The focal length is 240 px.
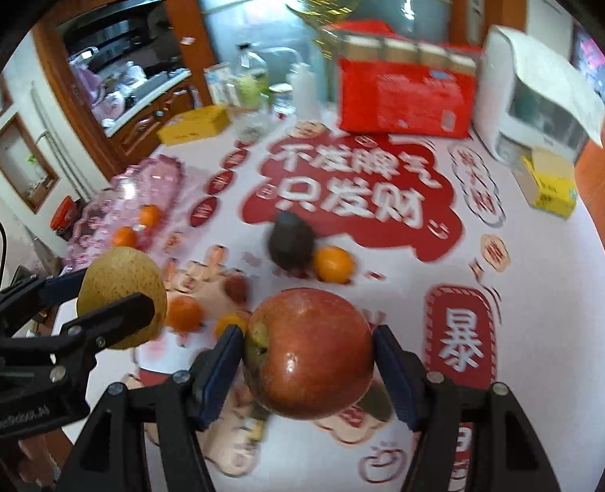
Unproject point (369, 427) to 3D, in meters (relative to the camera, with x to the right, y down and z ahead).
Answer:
(0.063, 0.169, 0.174)

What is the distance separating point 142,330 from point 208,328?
0.149 m

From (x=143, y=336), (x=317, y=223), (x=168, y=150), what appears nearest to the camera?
(x=143, y=336)

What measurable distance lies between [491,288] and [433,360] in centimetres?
12.4

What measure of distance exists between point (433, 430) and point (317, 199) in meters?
0.319

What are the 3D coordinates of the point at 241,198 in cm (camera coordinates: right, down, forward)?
(-9.5, -7.4, 36.5)

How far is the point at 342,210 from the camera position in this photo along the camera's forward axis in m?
0.324

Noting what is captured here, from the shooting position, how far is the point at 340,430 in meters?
0.177

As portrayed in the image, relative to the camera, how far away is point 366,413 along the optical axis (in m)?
0.183

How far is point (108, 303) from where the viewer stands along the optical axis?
0.097 metres

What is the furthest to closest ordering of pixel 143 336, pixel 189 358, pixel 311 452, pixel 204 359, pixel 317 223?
pixel 317 223 → pixel 189 358 → pixel 311 452 → pixel 143 336 → pixel 204 359

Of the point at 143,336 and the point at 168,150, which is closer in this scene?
the point at 143,336

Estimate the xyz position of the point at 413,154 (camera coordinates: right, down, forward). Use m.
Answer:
(0.200, -0.170, 0.385)

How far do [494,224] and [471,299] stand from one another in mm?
143

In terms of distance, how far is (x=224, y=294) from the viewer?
0.901 feet

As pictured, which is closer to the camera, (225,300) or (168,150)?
(225,300)

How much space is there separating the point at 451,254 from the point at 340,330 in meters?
0.245

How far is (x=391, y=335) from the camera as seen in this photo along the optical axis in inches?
3.93

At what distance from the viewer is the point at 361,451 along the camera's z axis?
16.1 centimetres

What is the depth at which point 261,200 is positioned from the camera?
1.166 feet

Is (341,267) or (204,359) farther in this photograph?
(341,267)

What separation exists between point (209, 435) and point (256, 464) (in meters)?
0.058

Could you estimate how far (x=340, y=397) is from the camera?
0.086 metres
